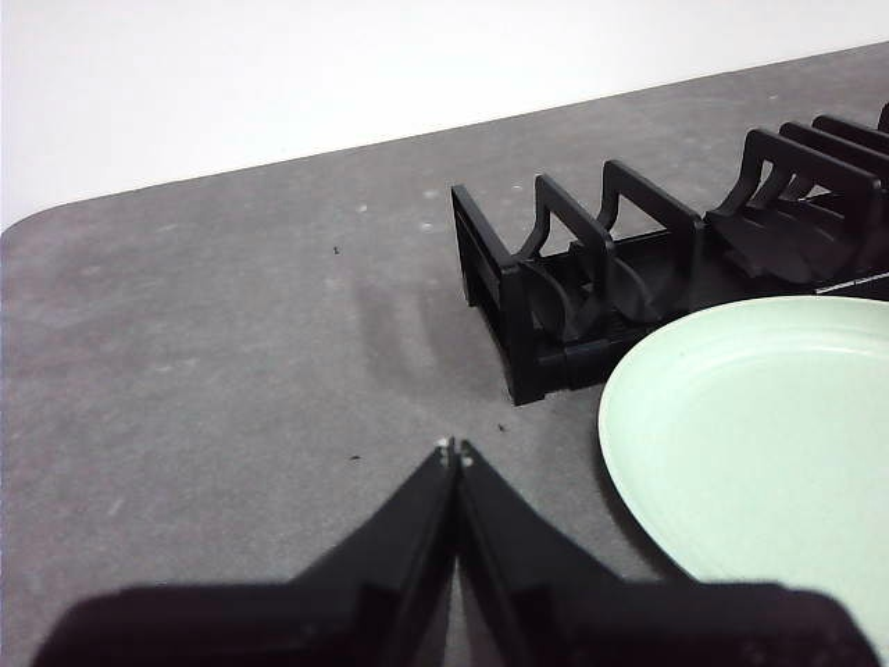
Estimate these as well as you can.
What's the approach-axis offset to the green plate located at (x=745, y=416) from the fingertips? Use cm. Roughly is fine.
16
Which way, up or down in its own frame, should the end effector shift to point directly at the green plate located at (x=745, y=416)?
down
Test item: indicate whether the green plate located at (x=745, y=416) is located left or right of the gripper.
right
